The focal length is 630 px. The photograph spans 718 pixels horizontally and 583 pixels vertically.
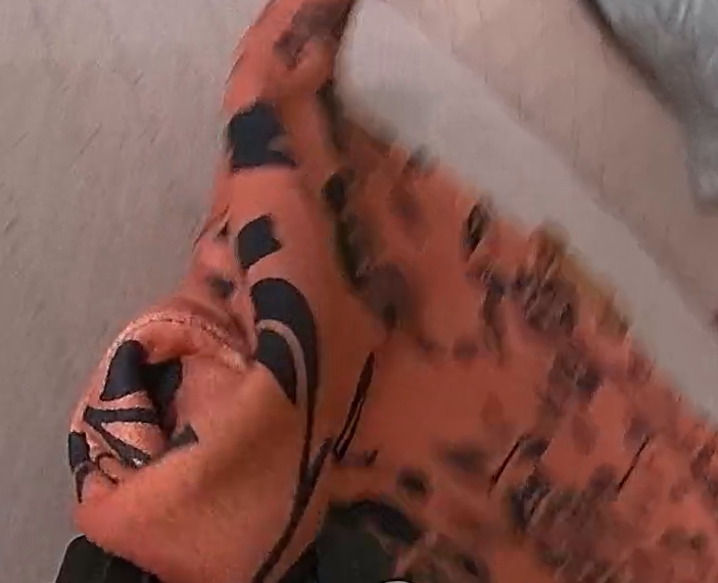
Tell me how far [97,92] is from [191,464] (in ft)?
0.62

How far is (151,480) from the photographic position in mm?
83

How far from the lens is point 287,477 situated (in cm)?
9.0

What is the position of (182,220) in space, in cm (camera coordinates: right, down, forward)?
(-6.3, -2.6, 21.6)

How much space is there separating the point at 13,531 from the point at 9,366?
0.146ft

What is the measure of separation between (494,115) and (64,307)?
475 millimetres

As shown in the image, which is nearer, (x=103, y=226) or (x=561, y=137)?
(x=103, y=226)

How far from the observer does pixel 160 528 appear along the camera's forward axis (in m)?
0.08

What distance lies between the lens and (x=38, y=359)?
150 mm

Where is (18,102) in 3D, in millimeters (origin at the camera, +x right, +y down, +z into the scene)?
(-118, -70, 191)

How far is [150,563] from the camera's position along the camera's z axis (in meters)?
0.08

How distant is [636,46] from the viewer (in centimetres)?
57.3

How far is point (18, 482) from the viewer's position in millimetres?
130

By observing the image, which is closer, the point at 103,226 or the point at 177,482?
the point at 177,482

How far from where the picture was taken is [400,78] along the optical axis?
446 millimetres

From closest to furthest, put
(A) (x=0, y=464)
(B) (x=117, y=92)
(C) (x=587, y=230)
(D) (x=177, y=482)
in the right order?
(D) (x=177, y=482) → (A) (x=0, y=464) → (B) (x=117, y=92) → (C) (x=587, y=230)

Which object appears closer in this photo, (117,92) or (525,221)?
(117,92)

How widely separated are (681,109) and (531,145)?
0.742 ft

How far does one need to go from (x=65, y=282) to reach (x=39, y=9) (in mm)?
141

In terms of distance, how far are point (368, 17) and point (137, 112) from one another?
1.021ft

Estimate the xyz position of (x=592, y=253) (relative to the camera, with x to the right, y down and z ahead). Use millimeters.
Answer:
(212, -34, 535)

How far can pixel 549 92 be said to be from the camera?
63.8 centimetres

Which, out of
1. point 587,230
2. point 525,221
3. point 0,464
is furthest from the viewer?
point 587,230
